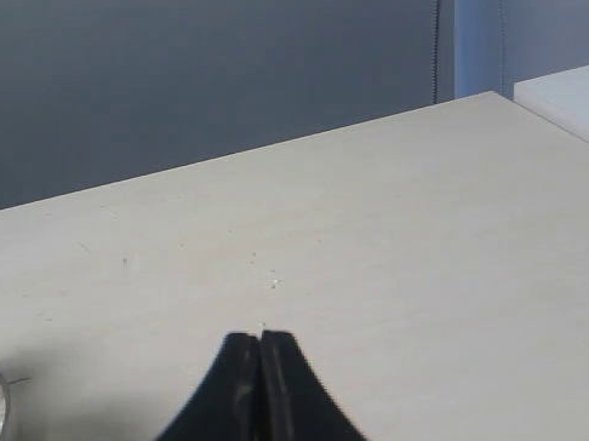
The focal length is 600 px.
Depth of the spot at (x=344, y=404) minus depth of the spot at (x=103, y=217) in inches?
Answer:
-10.1 inches.
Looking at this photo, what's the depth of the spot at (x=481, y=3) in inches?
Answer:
37.5 inches.
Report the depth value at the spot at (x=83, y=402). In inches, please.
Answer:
15.5 inches.
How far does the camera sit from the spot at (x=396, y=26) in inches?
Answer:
37.7 inches.
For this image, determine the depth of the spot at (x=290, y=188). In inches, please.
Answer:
24.0 inches.
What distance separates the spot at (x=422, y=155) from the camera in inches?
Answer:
24.6 inches.
